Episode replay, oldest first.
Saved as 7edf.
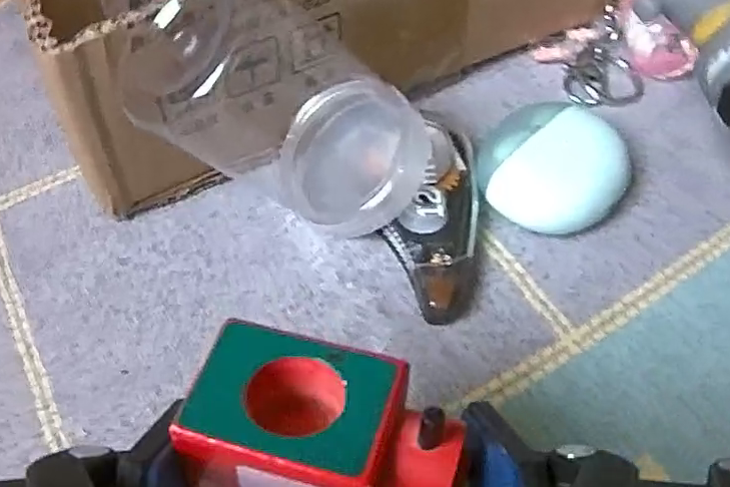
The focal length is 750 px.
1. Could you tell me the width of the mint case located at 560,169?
5.1 centimeters
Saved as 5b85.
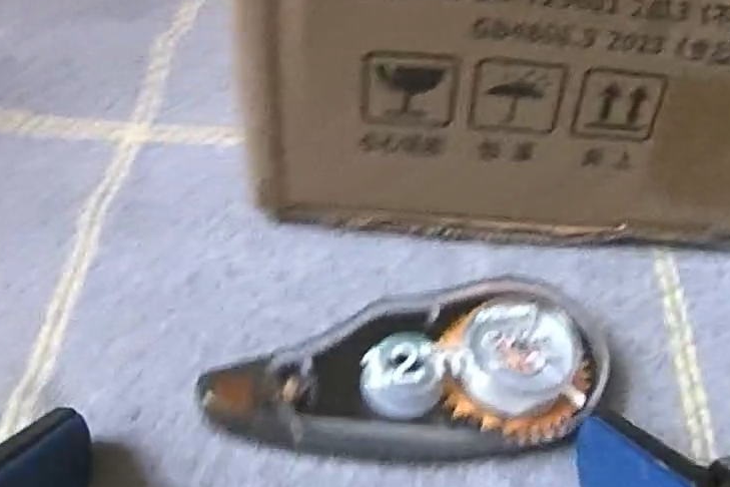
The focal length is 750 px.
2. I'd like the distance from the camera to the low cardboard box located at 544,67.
15.2 centimeters
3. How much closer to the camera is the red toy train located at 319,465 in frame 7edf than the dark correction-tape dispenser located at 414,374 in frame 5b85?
3.6 centimeters
